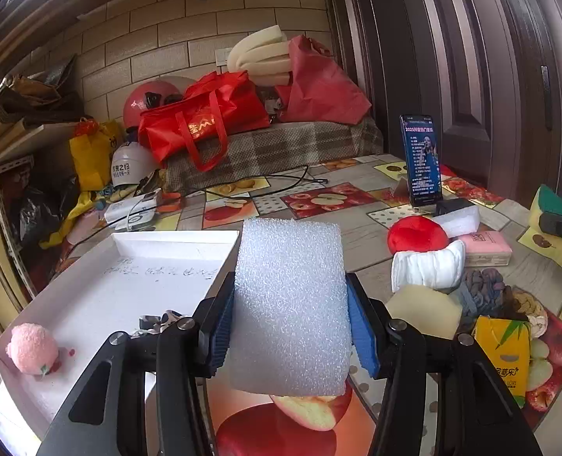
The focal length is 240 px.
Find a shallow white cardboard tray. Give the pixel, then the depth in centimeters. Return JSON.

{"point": [98, 294], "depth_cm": 25.1}

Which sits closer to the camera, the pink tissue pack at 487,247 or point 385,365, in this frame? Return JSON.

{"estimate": "point 385,365"}

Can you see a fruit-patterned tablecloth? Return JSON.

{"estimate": true}

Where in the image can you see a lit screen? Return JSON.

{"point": [421, 161]}

